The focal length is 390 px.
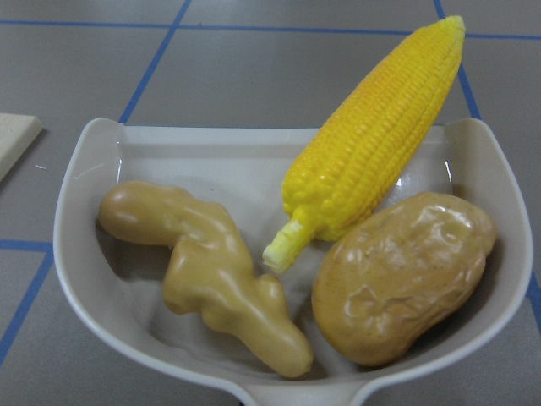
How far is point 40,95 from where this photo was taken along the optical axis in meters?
0.443

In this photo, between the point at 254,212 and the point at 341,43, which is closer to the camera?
the point at 254,212

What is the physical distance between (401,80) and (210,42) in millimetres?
328

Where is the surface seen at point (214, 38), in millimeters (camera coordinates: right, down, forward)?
(-73, -215, 507)

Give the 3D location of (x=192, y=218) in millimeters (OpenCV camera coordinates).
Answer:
(-42, 7, 211)

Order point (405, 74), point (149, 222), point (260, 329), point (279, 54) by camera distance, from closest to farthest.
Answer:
1. point (260, 329)
2. point (149, 222)
3. point (405, 74)
4. point (279, 54)

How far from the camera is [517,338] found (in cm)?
24.4

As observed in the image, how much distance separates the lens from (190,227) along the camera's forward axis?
210 millimetres

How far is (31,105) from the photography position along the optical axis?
1.410 feet

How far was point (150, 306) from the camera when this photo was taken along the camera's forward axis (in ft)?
0.714

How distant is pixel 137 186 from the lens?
21.8cm

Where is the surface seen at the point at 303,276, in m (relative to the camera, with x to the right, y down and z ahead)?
(0.019, 0.041, 0.227)

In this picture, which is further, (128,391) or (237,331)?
(128,391)

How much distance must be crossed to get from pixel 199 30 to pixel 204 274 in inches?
16.72

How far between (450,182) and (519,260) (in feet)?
0.292

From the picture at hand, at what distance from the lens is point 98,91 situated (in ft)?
1.454

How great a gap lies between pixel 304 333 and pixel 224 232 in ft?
0.224

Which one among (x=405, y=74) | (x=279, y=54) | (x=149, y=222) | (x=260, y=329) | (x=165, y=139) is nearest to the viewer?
(x=260, y=329)

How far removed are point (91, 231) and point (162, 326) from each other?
0.214 feet

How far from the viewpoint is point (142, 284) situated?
0.735 ft

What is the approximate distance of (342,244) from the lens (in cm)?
19.5

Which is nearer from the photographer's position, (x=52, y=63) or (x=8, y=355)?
(x=8, y=355)

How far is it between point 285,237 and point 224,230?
0.034 metres
